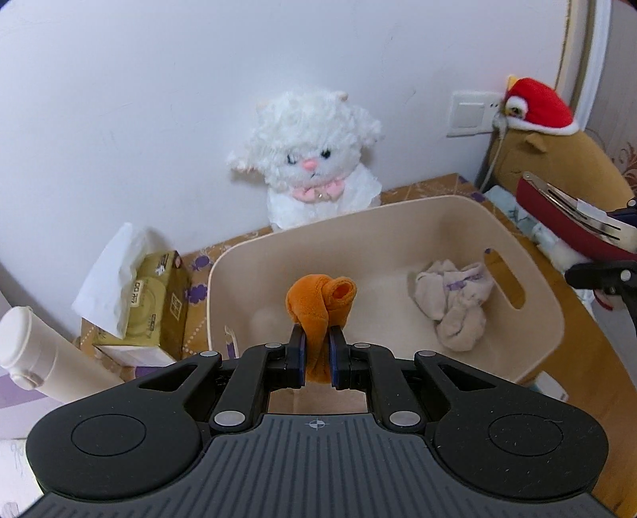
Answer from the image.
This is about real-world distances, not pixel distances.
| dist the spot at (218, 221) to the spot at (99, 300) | 0.21 m |
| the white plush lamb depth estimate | 0.28 m |
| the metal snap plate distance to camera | no metal snap plate in this image |
